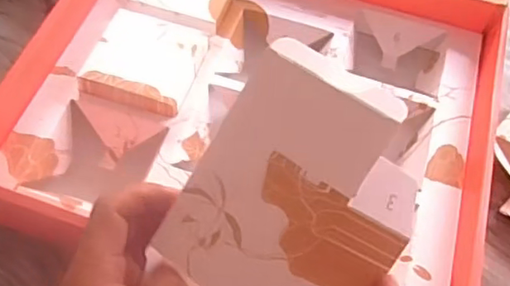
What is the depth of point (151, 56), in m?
0.48
